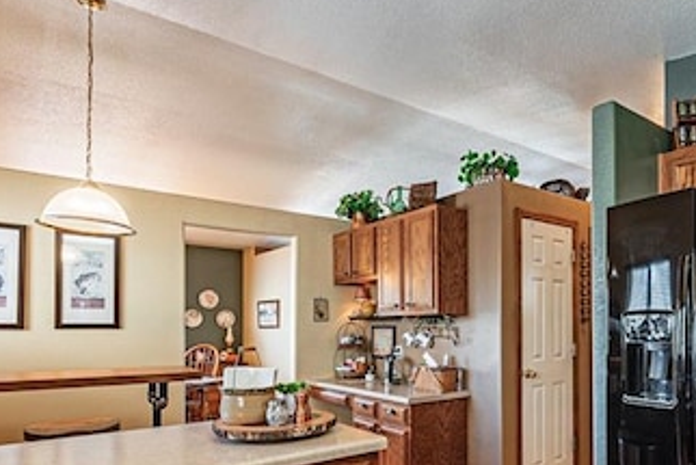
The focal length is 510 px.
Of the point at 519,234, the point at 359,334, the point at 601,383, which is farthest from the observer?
the point at 359,334

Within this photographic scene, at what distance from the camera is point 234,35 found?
9.44 ft

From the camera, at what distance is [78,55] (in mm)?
3707

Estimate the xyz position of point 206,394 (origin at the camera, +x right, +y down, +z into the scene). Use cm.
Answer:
(-156, 192, 604)

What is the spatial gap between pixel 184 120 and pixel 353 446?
353 centimetres

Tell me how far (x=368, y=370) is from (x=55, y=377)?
2.89 meters

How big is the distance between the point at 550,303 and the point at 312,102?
8.03 ft

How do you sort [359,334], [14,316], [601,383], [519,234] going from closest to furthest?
[601,383] < [519,234] < [14,316] < [359,334]

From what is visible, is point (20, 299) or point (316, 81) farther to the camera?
point (20, 299)

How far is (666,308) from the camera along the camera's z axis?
181cm

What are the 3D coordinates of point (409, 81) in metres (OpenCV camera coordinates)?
(0.41, -0.87, 3.17)

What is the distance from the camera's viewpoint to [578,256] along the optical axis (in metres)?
4.10

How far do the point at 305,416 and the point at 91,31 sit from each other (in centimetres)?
266

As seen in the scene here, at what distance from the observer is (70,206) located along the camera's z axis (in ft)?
9.59

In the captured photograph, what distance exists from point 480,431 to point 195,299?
5.40 metres

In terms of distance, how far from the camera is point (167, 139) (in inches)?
192

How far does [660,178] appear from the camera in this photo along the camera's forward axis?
2.45 meters

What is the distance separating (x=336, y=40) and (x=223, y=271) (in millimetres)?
5886

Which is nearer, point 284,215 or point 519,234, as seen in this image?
point 519,234

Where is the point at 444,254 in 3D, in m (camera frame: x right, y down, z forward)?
(0.78, 0.19, 3.90)

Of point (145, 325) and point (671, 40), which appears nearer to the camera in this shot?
point (671, 40)

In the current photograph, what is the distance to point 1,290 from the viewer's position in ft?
15.2

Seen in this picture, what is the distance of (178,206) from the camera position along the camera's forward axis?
547 centimetres
